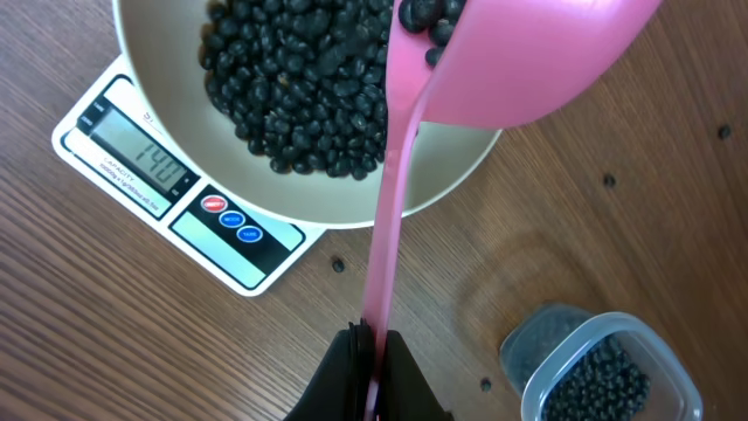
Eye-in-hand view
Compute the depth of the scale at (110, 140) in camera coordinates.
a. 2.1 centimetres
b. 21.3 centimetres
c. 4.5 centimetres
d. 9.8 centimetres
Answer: b. 21.3 centimetres
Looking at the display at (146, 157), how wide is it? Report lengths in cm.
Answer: 1.9 centimetres.
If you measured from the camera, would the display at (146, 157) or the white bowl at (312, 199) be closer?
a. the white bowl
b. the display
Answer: a. the white bowl
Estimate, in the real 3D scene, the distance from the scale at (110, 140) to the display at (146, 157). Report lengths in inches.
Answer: 0.8 inches.
